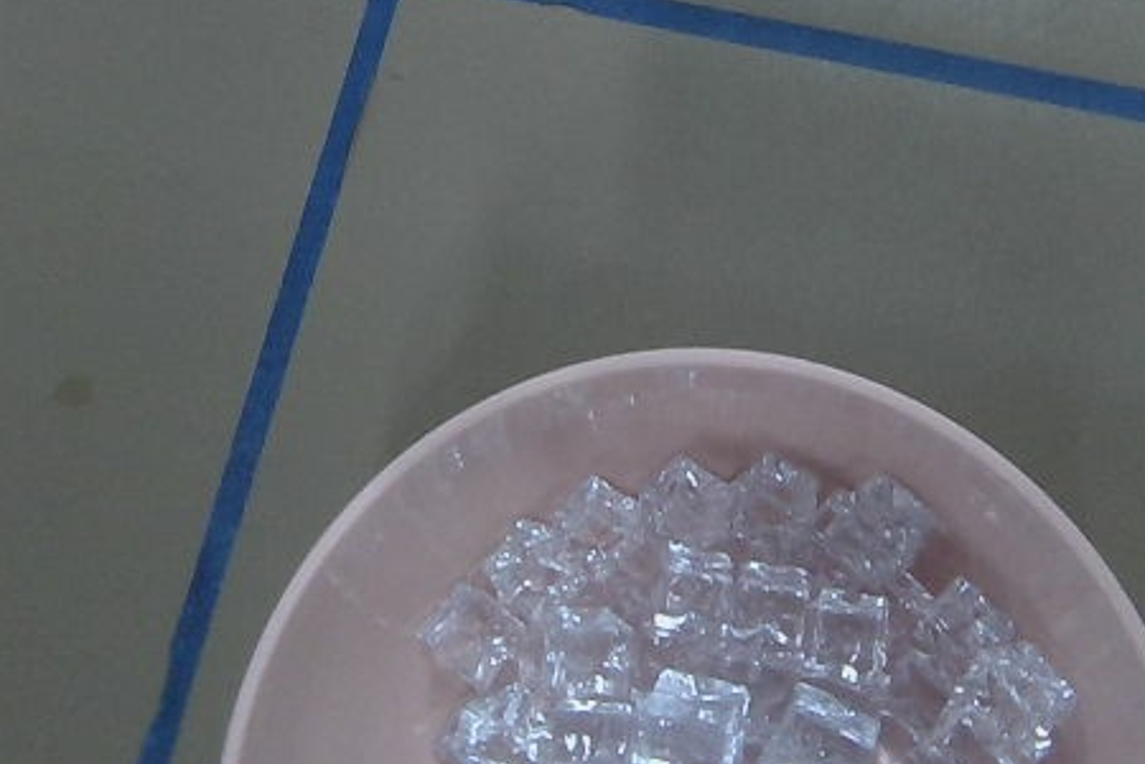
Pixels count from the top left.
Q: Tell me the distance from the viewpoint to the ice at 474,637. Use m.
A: 0.306 metres
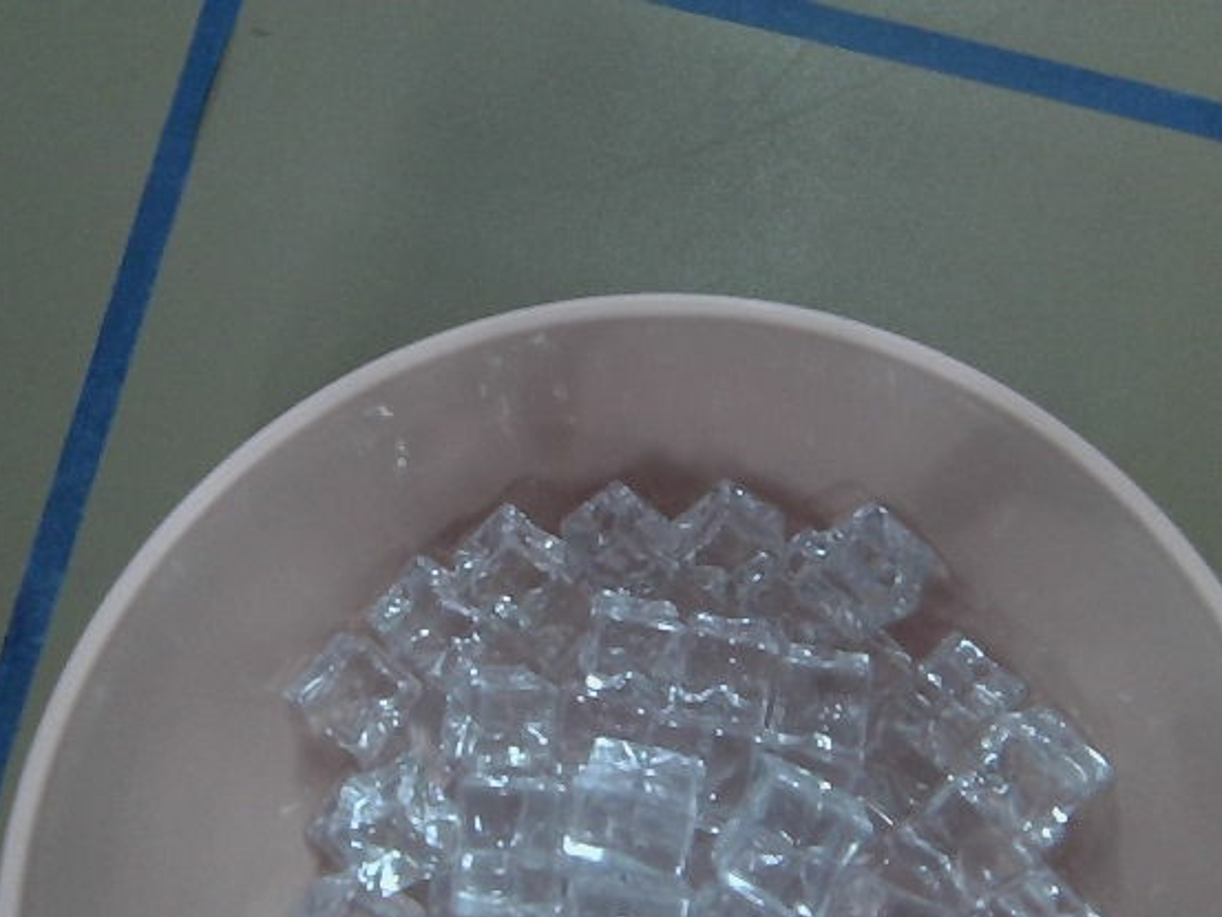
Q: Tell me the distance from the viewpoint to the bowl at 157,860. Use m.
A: 0.185 metres
